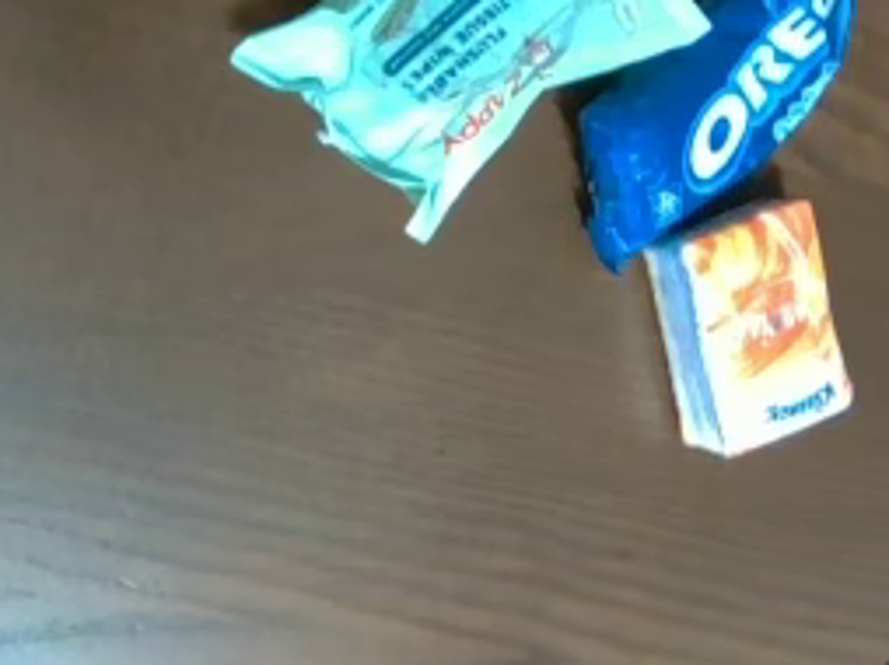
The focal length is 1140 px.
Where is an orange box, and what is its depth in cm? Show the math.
Position in the image: (740, 288)
Edge pixels: (726, 223), (773, 438)
Size in pixels = sqrt((773 - 726)^2 + (438 - 223)^2) = 220 px
True size: about 7.2 cm
Depth = focal length * true size / size in pixels = 1140 * 7.2 / 220 = 37.3 cm
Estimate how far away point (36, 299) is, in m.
0.33
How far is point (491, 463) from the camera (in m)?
0.37
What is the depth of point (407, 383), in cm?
36.1
